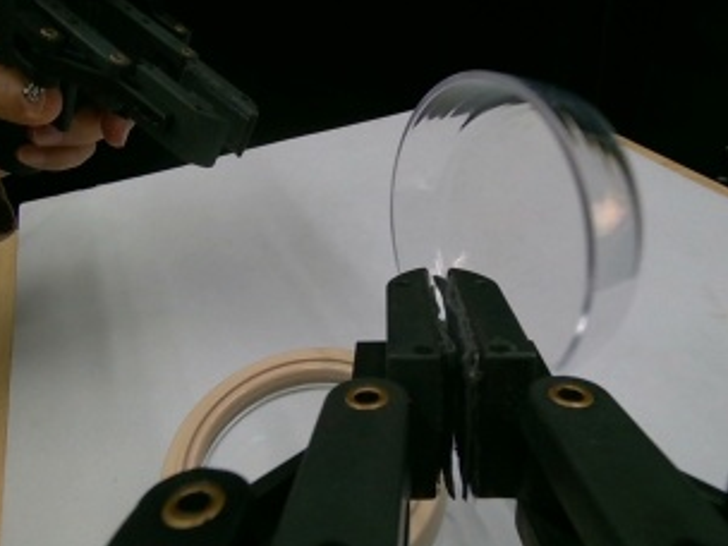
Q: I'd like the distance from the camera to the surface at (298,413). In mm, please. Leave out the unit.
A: 266
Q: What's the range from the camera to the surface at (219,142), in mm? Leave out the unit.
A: 198
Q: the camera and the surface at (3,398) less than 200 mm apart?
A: No.
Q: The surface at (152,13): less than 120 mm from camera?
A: No.
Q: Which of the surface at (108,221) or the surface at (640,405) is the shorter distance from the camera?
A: surface at (640,405)
